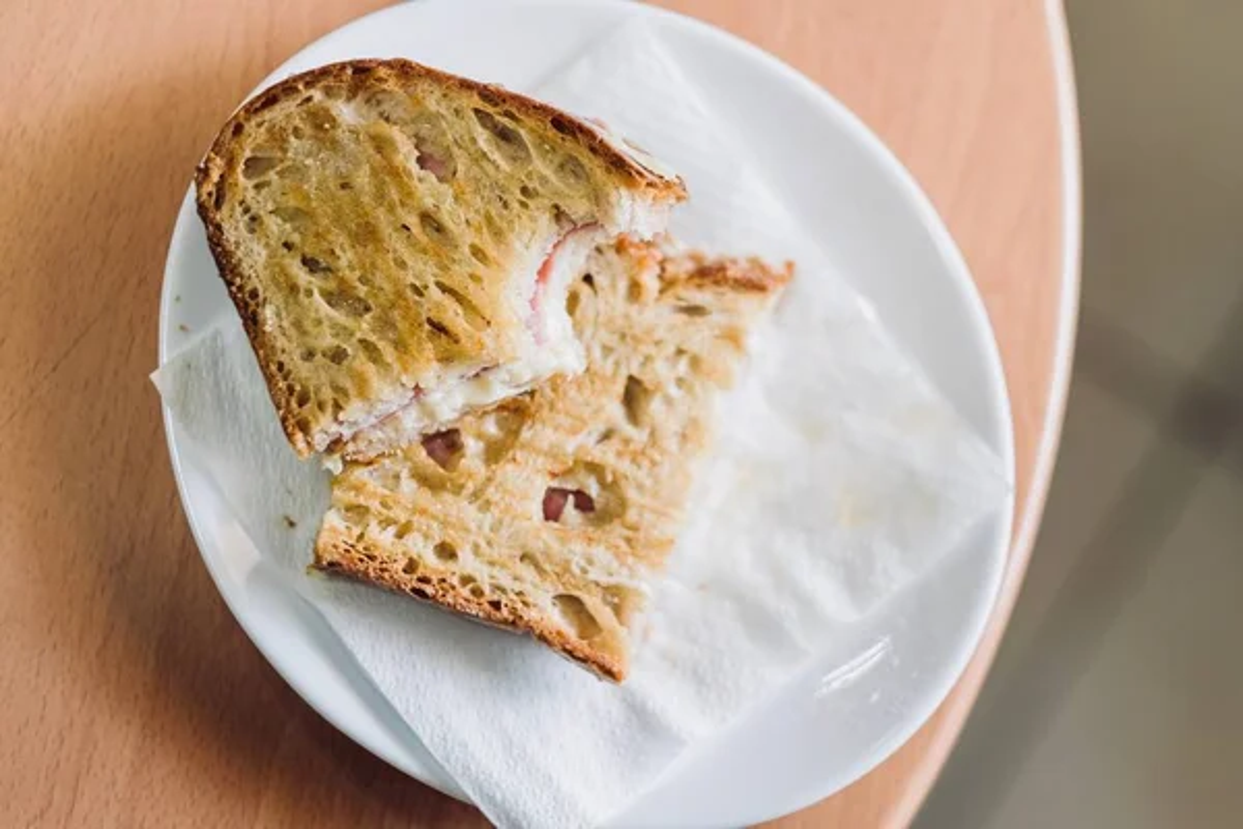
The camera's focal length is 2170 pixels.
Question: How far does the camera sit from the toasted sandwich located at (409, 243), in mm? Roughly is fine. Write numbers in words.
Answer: five hundred thirty-four millimetres

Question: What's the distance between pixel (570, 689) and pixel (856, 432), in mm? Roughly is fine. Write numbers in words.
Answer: ninety-seven millimetres

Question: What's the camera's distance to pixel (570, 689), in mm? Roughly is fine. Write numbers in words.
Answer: five hundred forty-two millimetres

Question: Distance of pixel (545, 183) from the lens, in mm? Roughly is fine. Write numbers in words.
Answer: five hundred thirty-four millimetres

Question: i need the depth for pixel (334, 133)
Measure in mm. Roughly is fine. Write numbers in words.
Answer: five hundred thirty-five millimetres

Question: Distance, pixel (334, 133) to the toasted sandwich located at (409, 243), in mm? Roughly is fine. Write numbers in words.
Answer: thirty-three millimetres

